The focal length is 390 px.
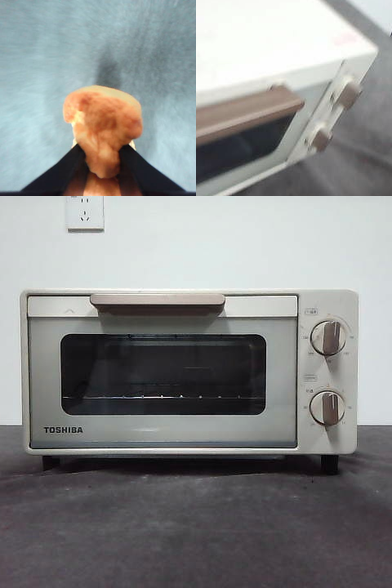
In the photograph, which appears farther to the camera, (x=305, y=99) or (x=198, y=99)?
(x=305, y=99)

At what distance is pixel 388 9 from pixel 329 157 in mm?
1143

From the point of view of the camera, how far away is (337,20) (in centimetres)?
43.4

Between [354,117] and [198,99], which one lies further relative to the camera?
[354,117]

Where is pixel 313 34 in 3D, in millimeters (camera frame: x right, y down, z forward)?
(19, -62, 387)

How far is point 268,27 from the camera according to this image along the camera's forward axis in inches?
14.22

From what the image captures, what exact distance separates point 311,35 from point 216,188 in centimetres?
18.4

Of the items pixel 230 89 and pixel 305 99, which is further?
pixel 305 99

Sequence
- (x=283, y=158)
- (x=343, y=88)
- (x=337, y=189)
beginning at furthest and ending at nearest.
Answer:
1. (x=337, y=189)
2. (x=283, y=158)
3. (x=343, y=88)

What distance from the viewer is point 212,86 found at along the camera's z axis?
27.0 centimetres

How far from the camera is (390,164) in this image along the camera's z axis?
2.027 ft

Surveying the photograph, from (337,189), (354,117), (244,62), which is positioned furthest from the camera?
(354,117)

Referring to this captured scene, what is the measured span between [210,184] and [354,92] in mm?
178

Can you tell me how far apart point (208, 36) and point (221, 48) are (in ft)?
0.049

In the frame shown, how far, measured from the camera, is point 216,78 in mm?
277

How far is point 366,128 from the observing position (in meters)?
0.669

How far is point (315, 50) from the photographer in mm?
363

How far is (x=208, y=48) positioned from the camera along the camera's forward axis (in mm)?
301

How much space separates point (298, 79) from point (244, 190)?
0.627ft

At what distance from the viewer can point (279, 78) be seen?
318 mm

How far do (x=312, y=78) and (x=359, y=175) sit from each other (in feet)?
0.850

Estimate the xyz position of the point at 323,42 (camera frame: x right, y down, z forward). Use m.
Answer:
(0.029, -0.053, 0.381)

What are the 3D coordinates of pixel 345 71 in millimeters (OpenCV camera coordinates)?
(53, -28, 399)
